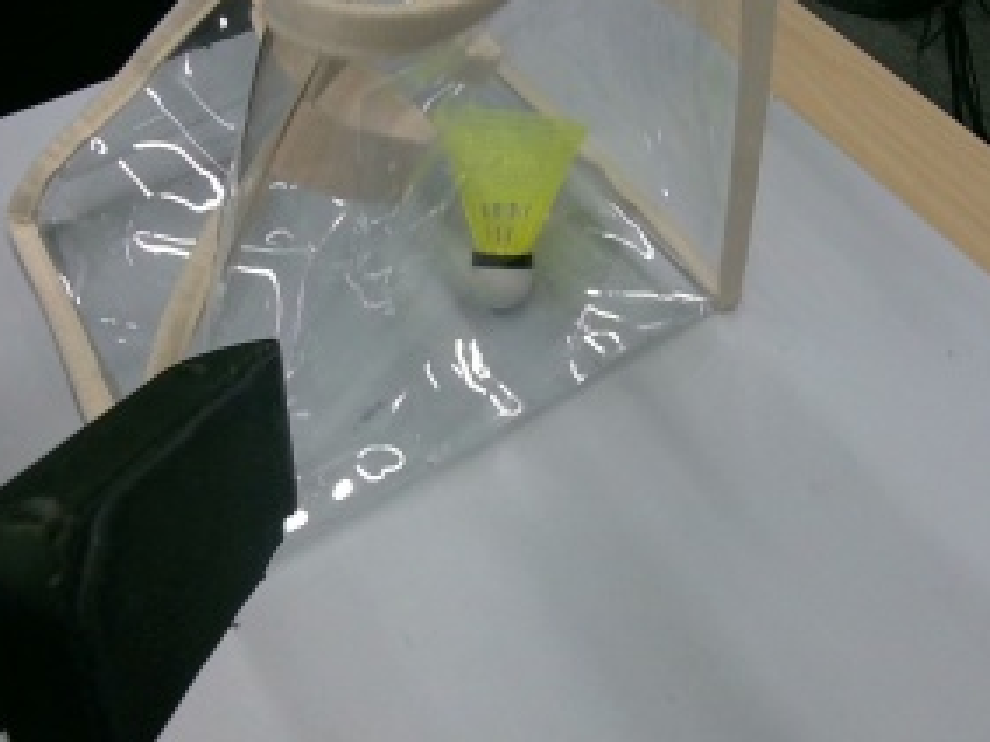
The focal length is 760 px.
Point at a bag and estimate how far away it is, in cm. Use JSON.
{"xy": [404, 169], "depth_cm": 25.8}
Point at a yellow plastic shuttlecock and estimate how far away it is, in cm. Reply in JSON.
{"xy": [512, 148], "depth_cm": 30.7}
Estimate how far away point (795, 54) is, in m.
0.471
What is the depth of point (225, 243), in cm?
23.5
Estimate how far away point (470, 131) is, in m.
0.311
